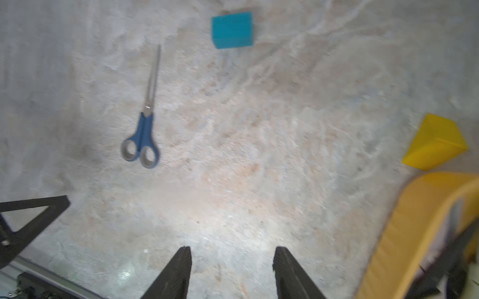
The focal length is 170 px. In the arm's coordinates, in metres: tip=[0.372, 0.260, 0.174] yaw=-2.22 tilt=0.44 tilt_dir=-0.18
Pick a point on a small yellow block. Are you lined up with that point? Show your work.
Small yellow block: at (433, 142)
Going straight down, the gripper lands at: (257, 182)
Gap right in the image ≈ 0.189 m
Gap up in the image ≈ 0.058 m
Image right, in the arm's axes = (cos(yaw), sin(yaw)) = (cos(-2.22), sin(-2.22)) = (-0.605, -0.797)
Image up, in the arm's axes = (-sin(yaw), cos(yaw)) = (0.797, -0.605)
Move = gap right · image right + gap up · image up = 0.189 · (-0.605, -0.797) + 0.058 · (0.797, -0.605) = (-0.068, -0.186) m
Goal = tip + move = (0.372, 0.260) + (-0.068, -0.186) = (0.304, 0.074) m
Length of the move = √((-0.068)² + (-0.186)²) = 0.198 m
Lined up (within 0.02 m)? 0.198 ≥ 0.02, so no
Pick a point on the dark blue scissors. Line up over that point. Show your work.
Dark blue scissors: at (140, 139)
Going straight down, the gripper lands at: (257, 182)
Gap right in the image ≈ -0.194 m
Gap up in the image ≈ 0.059 m
Image right, in the arm's axes = (cos(yaw), sin(yaw)) = (cos(-2.22), sin(-2.22)) = (-0.605, -0.797)
Image up, in the arm's axes = (-sin(yaw), cos(yaw)) = (0.797, -0.605)
Move = gap right · image right + gap up · image up = -0.194 · (-0.605, -0.797) + 0.059 · (0.797, -0.605) = (0.164, 0.119) m
Goal = tip + move = (0.372, 0.260) + (0.164, 0.119) = (0.536, 0.379) m
Length of the move = √(0.164² + 0.119²) = 0.203 m
Lined up before the move (within 0.02 m)? 0.203 ≥ 0.02, so no
